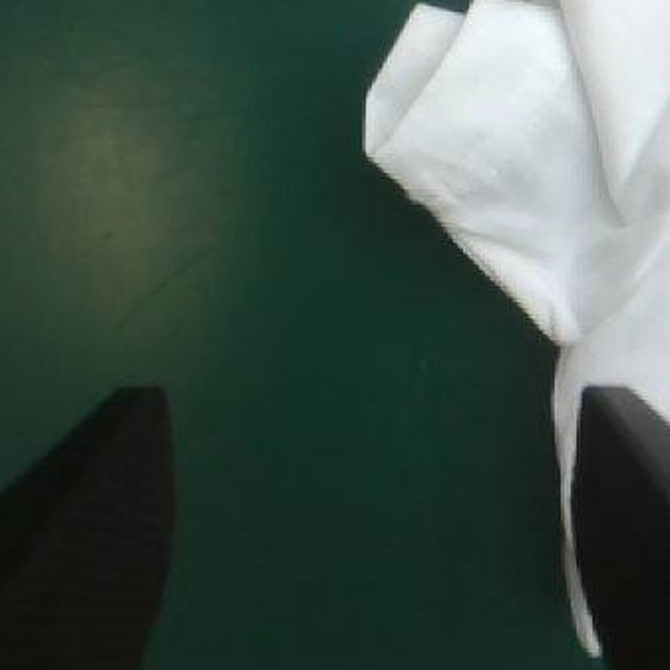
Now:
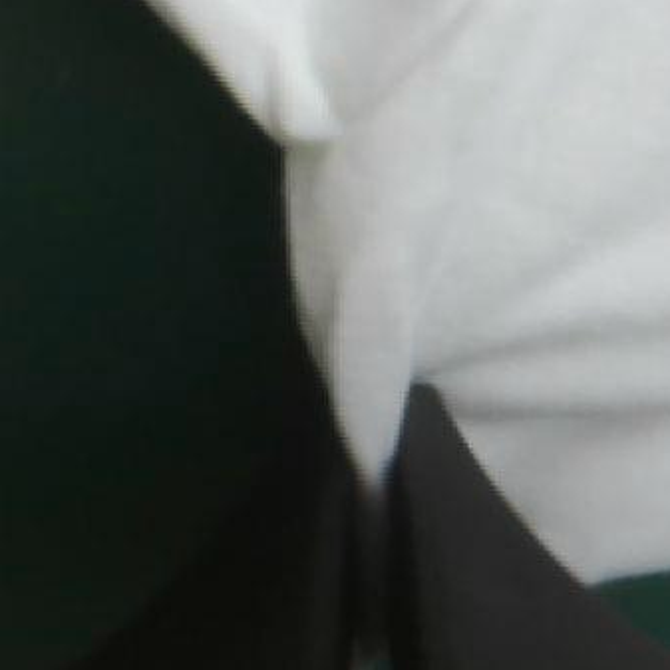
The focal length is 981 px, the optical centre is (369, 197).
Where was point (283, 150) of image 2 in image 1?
[557, 346]
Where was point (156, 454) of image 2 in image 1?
[505, 496]
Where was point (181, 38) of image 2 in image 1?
[512, 300]
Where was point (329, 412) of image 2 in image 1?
on the gripper
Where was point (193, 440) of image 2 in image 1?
[523, 489]
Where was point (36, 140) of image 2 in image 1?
[451, 346]
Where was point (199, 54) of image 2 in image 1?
[520, 307]
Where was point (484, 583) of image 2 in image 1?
on the gripper
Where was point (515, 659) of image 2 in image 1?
on the gripper
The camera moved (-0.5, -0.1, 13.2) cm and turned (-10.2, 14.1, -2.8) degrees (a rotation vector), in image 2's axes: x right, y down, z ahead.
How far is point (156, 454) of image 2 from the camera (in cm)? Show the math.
In image 1: (505, 496)
Lens distortion: small
Corrected for the turn = (505, 496) rotated by (10.2, -14.1, 2.8) degrees = (251, 312)
Disparity in y = 312 - 454 = -142 px
Pixels from centre = 312 - 197 = 115 px
Depth = (focal length · move down - pixels from centre · move ahead) / disparity = (981 · (-0.1) - 115 · 13.2) / (-142) = (-98.1 - 1518) / (-142) = -1616.1 / (-142) = 11.4 cm
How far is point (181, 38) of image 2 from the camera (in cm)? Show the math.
In image 1: (512, 300)
Lens distortion: small
Corrected for the turn = (512, 300) rotated by (10.2, -14.1, 2.8) degrees = (268, 125)
Disparity in x = 268 - 181 = 87 px
Pixels from centre = 268 - 369 = -101 px
Depth = (focal length · move right - pixels from centre · move ahead) / disparity = (981 · (-0.5) - (-101) · 13.2) / 87 = (-490.5 - (-1333.2)) / 87 = 842.7 / 87 = 9.7 cm
